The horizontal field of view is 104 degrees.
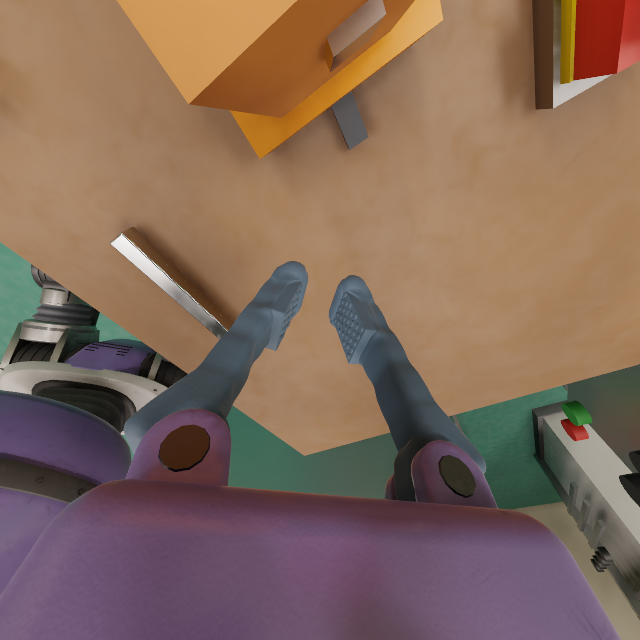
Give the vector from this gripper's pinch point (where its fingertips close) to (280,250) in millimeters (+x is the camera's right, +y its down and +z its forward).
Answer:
(-40, -57, 122)

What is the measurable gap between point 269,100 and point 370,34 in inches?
1.36

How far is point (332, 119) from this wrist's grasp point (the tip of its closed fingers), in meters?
0.151

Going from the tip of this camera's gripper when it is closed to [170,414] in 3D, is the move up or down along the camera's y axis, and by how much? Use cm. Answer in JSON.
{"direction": "down", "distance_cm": 3.7}

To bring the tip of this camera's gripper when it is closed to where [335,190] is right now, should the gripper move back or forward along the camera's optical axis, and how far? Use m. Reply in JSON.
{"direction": "forward", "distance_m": 0.087}

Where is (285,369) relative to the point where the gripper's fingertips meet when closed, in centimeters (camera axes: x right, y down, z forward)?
(-5.1, 9.0, 23.8)

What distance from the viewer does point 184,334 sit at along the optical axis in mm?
327

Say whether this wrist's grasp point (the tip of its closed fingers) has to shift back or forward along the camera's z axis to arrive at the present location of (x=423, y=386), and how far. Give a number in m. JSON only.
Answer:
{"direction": "back", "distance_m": 0.049}

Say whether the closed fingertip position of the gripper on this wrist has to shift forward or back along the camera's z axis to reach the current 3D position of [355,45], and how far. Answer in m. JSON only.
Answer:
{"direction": "back", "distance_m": 0.066}

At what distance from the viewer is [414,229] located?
0.801 feet

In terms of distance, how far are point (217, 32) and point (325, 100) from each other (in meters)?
0.141

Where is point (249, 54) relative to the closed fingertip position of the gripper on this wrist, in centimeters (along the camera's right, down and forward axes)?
(-1.1, -2.9, -9.4)

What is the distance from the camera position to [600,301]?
11.79 inches

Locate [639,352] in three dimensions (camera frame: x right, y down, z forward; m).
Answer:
(0.458, 0.047, 0.355)

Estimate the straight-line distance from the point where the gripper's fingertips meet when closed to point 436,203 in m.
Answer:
0.171

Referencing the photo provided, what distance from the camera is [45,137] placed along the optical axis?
19.7 cm

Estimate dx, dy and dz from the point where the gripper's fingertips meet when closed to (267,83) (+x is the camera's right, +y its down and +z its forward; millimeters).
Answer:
(-13, -45, -72)

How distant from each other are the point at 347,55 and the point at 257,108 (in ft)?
0.103

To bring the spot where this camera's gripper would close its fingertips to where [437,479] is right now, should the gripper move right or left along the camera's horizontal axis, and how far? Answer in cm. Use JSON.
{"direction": "right", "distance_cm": 2.9}

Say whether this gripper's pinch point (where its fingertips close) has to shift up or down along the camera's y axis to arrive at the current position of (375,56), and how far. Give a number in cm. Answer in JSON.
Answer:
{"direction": "up", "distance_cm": 12.9}
